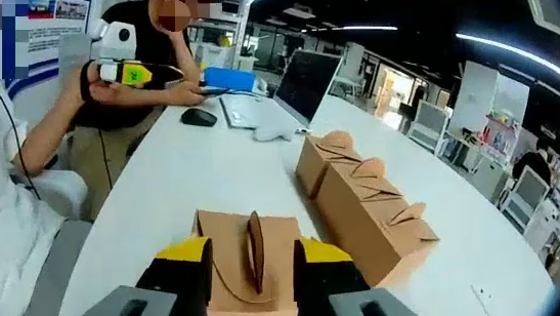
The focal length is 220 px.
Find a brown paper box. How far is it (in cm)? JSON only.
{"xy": [320, 152], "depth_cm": 35.8}
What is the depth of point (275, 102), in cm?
92.4
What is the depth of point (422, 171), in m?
0.58
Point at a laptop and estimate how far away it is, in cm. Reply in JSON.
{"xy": [311, 71], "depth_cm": 72.3}
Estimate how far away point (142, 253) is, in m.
0.20
